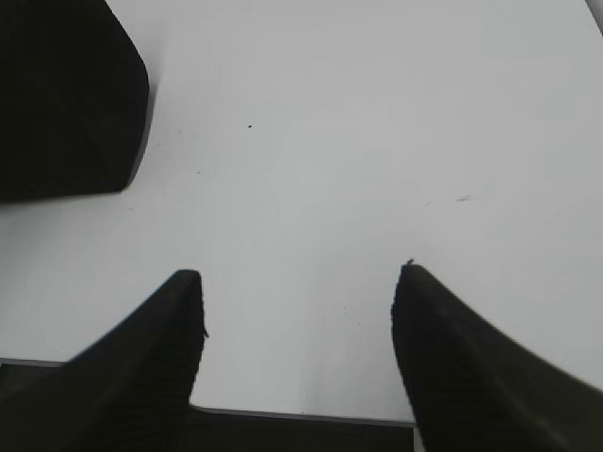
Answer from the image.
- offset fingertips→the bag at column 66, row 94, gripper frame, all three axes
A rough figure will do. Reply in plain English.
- 17 cm to the left, 1 cm up and 26 cm forward in the gripper frame.
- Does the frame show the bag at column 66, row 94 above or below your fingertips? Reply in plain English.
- The bag at column 66, row 94 appears above the fingertips in the frame.
